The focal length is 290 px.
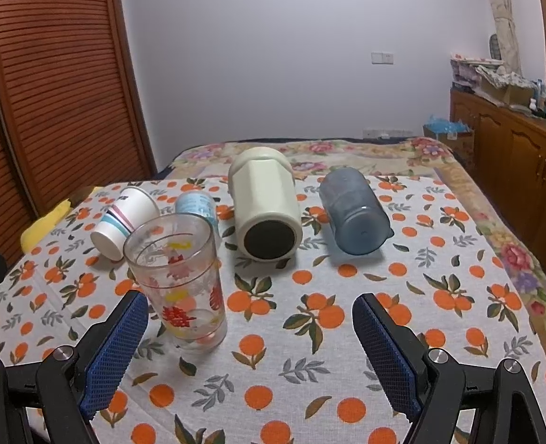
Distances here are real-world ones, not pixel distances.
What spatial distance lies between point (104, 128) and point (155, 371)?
3.780ft

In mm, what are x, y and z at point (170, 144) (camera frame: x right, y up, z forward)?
(-887, 678, 2358)

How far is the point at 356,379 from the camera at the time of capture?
193 millimetres

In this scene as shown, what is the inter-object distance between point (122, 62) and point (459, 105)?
2229 mm

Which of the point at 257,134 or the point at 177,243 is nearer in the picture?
the point at 177,243

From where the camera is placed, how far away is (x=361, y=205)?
29.2 centimetres

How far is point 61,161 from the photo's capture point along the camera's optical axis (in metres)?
0.798

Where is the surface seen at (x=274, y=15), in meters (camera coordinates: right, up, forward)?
(0.040, 1.482, 1.714)

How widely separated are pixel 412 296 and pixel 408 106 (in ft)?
7.174

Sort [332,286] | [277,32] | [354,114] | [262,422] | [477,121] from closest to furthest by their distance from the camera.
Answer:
[262,422], [332,286], [477,121], [277,32], [354,114]

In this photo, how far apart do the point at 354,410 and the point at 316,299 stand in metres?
0.115

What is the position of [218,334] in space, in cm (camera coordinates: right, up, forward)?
(-4.3, -9.2, 22.1)

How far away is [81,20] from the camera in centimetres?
76.4

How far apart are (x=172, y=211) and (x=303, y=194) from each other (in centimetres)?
20.3

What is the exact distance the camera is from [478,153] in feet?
5.102

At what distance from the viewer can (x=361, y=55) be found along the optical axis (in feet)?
5.958

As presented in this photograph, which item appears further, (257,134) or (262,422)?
(257,134)

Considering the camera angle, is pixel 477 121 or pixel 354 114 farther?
pixel 354 114

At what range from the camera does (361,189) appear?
316mm

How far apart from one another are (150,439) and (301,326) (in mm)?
158

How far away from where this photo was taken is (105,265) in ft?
1.068

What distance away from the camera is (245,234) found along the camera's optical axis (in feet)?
0.943

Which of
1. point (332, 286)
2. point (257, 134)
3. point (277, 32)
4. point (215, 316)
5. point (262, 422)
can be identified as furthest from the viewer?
point (257, 134)
